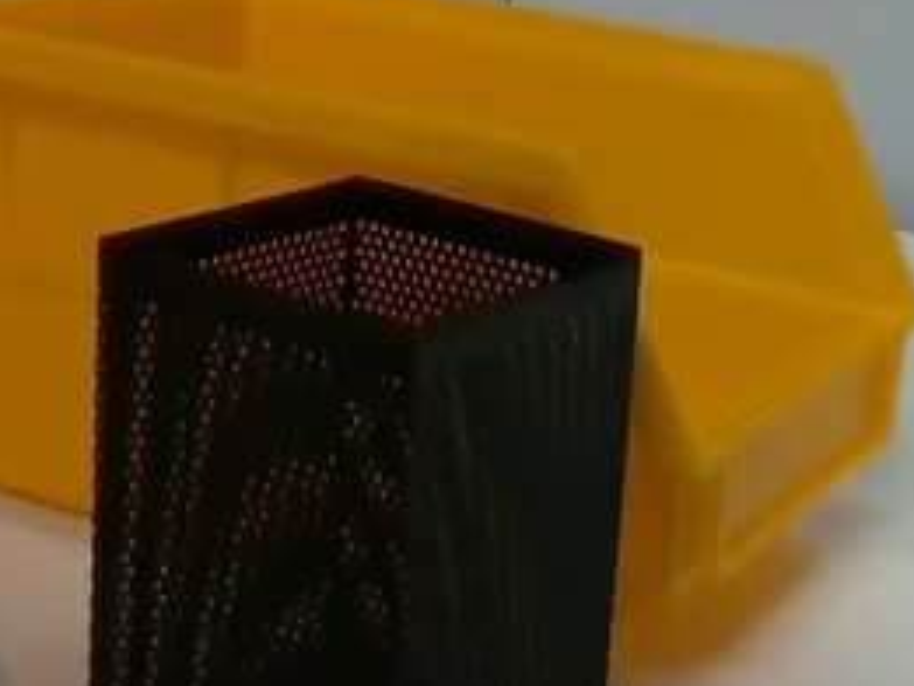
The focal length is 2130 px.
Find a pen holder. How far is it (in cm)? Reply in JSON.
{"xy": [365, 379], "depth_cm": 35.0}
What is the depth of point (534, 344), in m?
0.374
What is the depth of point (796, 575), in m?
0.528
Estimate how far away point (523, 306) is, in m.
0.368
